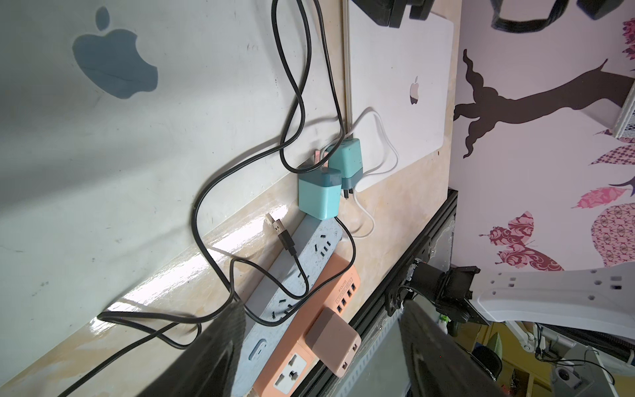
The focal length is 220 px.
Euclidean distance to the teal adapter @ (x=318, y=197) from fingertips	5.0 inches
